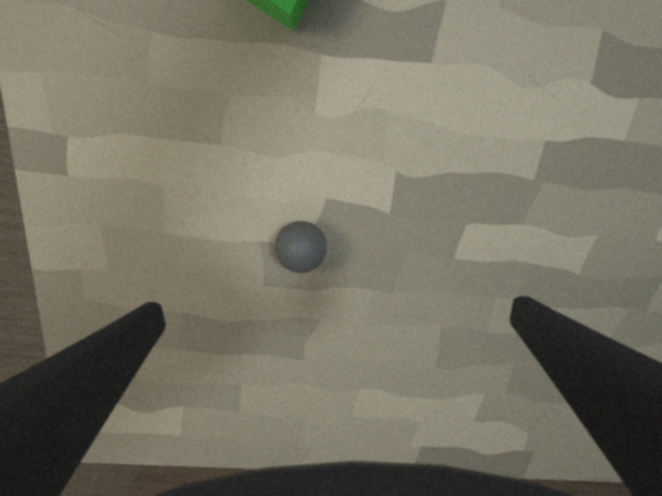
**Give me the depth of the ball near <300, 247>. (in cm)**
About 27.2 centimetres

**Is the spot at pixel <393, 417> nearer to the camera than the spot at pixel <179, 43>, or the other way round?**
The spot at pixel <179, 43>

**Let me check the distance from the spot at pixel <600, 37> to the ball near <300, 247>. (in cm)**
About 27.7 centimetres

